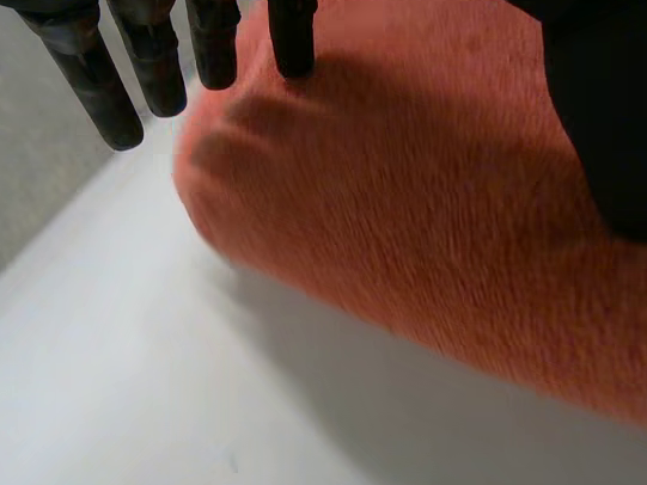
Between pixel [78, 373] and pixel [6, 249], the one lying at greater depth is pixel [6, 249].
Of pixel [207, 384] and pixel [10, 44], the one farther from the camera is pixel [10, 44].
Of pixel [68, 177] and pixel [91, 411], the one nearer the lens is pixel [91, 411].
